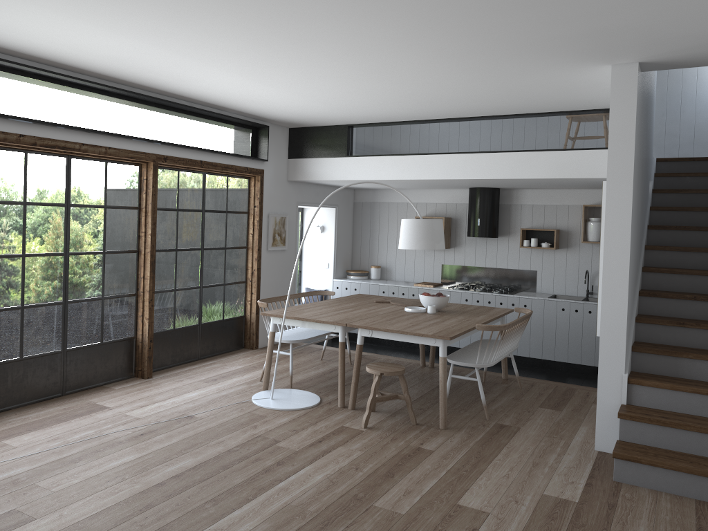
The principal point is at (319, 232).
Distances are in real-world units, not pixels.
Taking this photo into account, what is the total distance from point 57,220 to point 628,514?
4785 mm

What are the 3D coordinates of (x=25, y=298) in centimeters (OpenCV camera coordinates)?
(-245, 55, 511)

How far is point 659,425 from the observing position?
4.08m

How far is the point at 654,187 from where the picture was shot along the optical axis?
6.52 m

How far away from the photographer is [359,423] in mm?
4967

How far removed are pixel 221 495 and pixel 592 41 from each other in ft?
11.9

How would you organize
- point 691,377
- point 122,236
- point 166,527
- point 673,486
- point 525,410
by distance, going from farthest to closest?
point 122,236
point 525,410
point 691,377
point 673,486
point 166,527

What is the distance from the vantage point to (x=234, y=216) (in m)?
7.42

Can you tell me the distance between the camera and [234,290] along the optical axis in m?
7.47

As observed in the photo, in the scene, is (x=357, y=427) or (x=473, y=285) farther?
(x=473, y=285)

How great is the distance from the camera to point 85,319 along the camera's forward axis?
5626 millimetres

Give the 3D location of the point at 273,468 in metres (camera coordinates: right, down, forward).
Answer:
(-0.29, 1.55, 4.02)

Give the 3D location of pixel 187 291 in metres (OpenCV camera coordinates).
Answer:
(-1.45, 0.65, 6.77)

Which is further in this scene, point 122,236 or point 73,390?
point 122,236

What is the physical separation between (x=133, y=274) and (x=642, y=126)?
4803mm

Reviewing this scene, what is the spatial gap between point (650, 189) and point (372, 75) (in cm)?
330

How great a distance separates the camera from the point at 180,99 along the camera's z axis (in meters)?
6.35

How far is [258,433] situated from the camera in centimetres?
467

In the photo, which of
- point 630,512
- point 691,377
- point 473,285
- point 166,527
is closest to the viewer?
point 166,527

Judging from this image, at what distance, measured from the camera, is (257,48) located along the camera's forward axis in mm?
4325

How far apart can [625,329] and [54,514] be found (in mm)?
3909

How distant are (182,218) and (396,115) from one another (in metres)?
2.63

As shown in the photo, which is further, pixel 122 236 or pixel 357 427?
pixel 122 236
